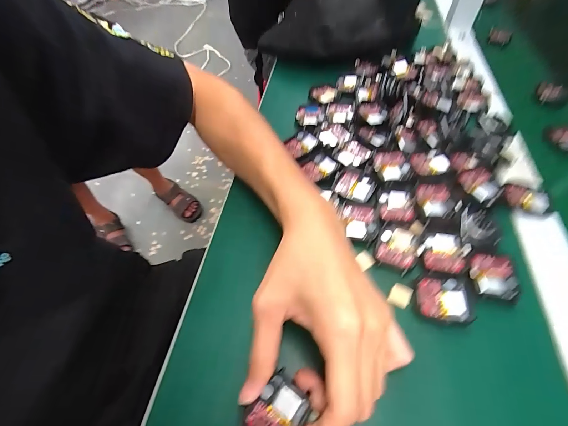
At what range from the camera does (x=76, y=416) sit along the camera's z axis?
1.045ft

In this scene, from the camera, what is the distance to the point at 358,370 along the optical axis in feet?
0.544

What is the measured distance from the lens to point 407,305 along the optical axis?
23.9cm

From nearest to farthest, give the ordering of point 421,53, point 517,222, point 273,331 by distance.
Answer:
point 273,331
point 517,222
point 421,53

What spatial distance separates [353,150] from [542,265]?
21.4cm

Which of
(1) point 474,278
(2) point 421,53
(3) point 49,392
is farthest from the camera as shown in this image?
(2) point 421,53

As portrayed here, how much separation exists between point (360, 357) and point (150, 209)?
129.1 cm

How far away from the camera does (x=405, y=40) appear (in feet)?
1.470

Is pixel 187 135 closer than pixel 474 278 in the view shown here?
No

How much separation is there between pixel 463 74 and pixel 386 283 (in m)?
0.360

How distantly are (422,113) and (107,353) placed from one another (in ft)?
1.618

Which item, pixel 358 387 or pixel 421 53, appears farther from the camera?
pixel 421 53

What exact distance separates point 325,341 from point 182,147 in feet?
4.888

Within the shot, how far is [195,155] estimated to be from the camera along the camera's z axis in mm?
1466

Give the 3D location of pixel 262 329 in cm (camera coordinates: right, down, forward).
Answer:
(-1.5, 8.1, 19.7)

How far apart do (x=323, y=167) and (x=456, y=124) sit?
0.177 m

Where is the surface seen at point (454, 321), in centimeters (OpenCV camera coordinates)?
(13.6, 8.6, 22.4)

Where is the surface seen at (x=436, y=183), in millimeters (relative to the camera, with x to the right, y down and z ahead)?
(157, -30, 290)

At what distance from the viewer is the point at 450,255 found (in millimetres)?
257

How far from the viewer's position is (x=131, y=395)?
1.124 feet

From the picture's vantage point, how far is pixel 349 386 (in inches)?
6.44

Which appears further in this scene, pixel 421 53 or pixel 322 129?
pixel 421 53

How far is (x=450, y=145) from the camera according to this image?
12.85 inches
